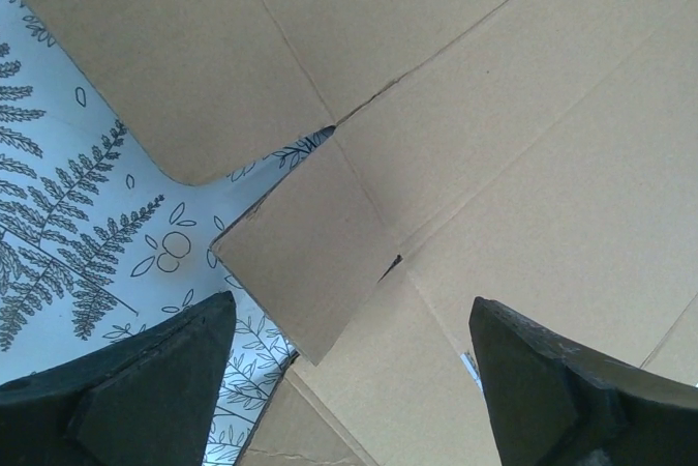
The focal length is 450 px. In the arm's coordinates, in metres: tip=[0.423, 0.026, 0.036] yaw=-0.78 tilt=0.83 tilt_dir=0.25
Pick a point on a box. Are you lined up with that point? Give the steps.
Box: pixel (552, 163)
Where the gripper would land if lowered vertically: (334, 299)
Gap right in the image ≈ 0.117 m
Gap up in the image ≈ 0.050 m
Image right, in the arm's axes = (cos(yaw), sin(yaw)) = (cos(-0.78), sin(-0.78)) = (0.711, -0.703)
Image up, in the arm's axes = (-sin(yaw), cos(yaw)) = (0.703, 0.711)
Move = gap right × image right + gap up × image up = 0.117 × (0.711, -0.703) + 0.050 × (0.703, 0.711) = (0.118, -0.047) m
New position = tip + move = (0.423, 0.026) + (0.118, -0.047) = (0.541, -0.021) m
Distance to move = √(0.118² + (-0.047)²) = 0.127 m
Lined up (within 0.02 m)? 0.127 ≥ 0.02, so no
